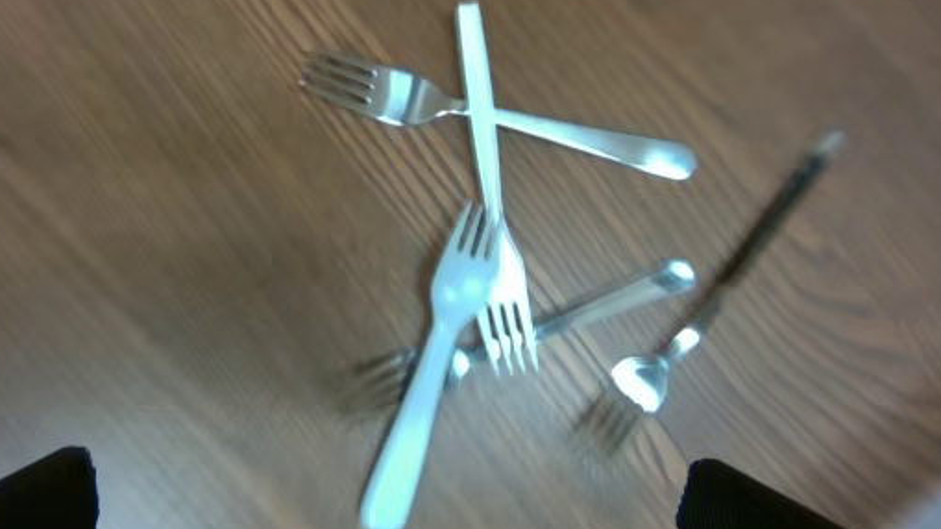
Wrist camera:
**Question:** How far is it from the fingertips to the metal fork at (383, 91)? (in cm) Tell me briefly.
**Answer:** approx 22.2 cm

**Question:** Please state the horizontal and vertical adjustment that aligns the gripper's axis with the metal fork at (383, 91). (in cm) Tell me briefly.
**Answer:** It's 0.4 cm left and 2.1 cm up.

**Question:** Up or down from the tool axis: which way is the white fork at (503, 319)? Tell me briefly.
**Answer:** Move the gripper down.

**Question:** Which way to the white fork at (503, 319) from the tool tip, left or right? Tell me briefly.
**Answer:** From what I can see, right.

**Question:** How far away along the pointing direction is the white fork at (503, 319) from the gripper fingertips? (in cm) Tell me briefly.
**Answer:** 17.4 cm ahead.

